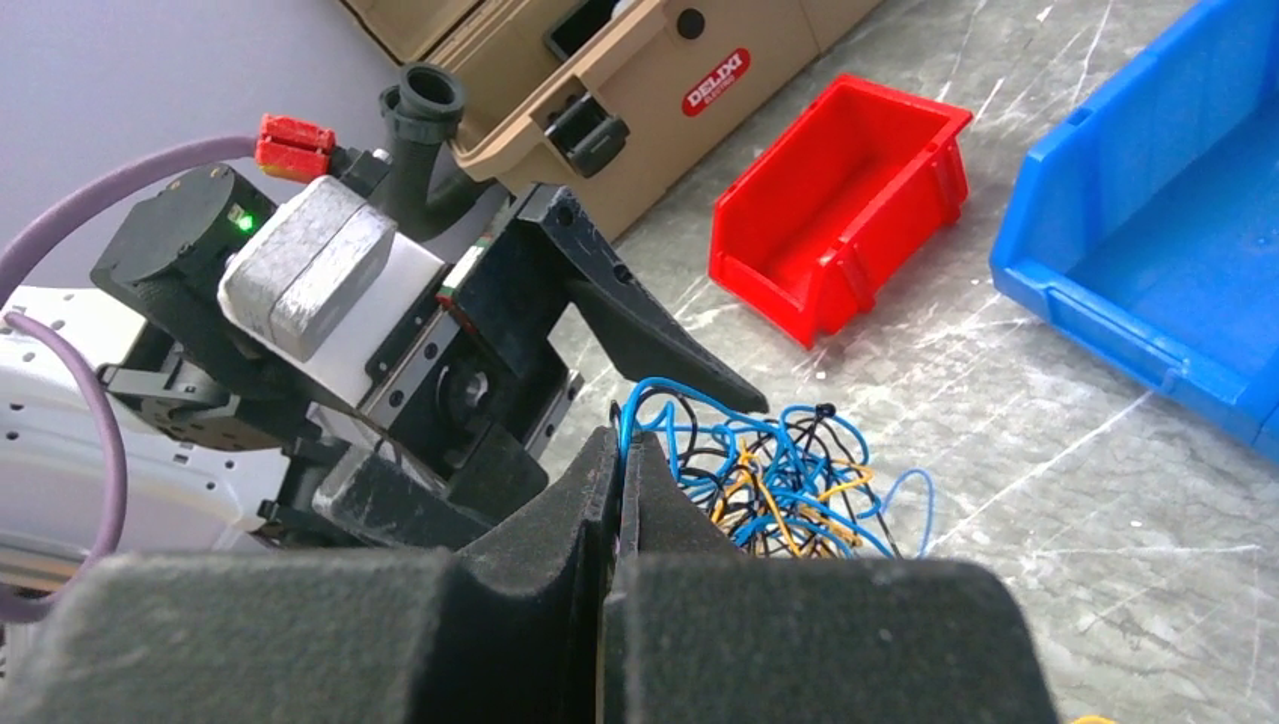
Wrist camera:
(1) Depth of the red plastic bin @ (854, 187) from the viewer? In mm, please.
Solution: 535 millimeters
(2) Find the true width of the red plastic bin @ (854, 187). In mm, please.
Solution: 130 millimeters
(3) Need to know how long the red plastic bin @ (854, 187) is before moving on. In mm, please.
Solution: 187 millimeters
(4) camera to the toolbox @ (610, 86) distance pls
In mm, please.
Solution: 541 millimeters
